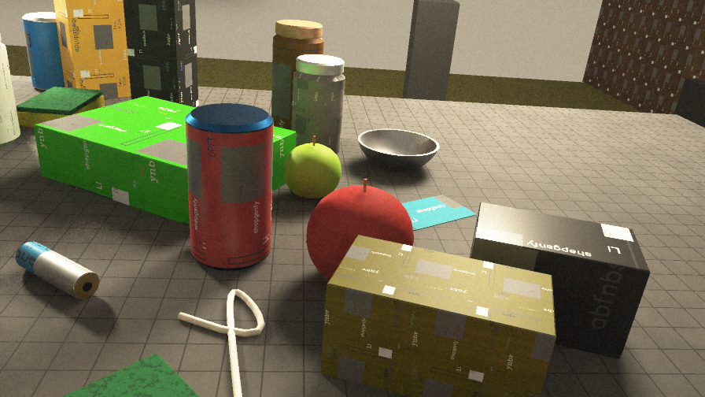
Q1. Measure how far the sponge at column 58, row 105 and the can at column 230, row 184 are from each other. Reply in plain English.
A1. Best guess: 439 millimetres.

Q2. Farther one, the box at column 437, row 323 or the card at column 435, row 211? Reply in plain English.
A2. It's the card.

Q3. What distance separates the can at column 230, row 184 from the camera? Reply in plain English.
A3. 419 millimetres from the camera.

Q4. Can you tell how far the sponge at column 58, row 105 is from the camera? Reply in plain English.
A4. Estimated at 729 millimetres.

